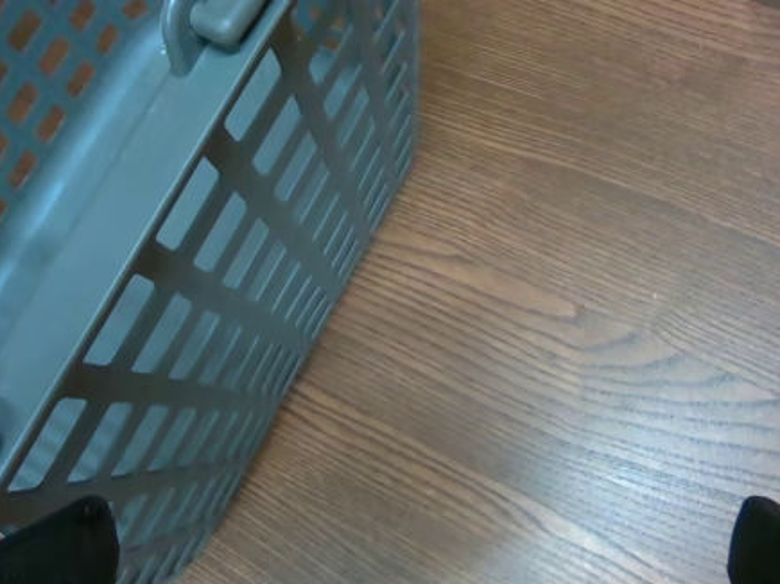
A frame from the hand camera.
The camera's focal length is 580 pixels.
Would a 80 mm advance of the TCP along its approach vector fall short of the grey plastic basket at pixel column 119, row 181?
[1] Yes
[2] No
2
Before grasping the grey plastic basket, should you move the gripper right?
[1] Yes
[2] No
2
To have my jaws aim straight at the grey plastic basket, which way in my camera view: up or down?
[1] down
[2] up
2
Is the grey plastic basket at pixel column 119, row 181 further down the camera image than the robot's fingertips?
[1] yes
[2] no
2
